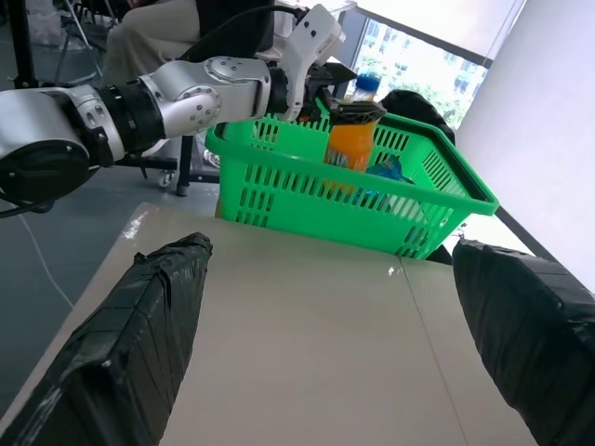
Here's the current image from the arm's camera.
**Please compute the straight-line distance between the point at (112,113) and the orange drink bottle located at (351,141). Use cm.**
29.1

**Distance, the point at (229,183) to the point at (171,216)? Use cm.**
7.8

**how far the point at (466,294) from the point at (106,270)
Use cm.**
30.9

**Which one is farther, camera-wise: the orange drink bottle located at (351,141) or the point at (449,190)?**
point at (449,190)

**What depth would a depth sensor at the camera report for the point at (336,79)? Use cm.**
43.6

**which is nearer, the point at (171,216) or the point at (106,270)**
point at (106,270)

**How far is the point at (112,113) from where the picture was taken? Use cm.**
29.3

**Checking: how far is the point at (229,183) from my camera right now? Use cm.**
44.7

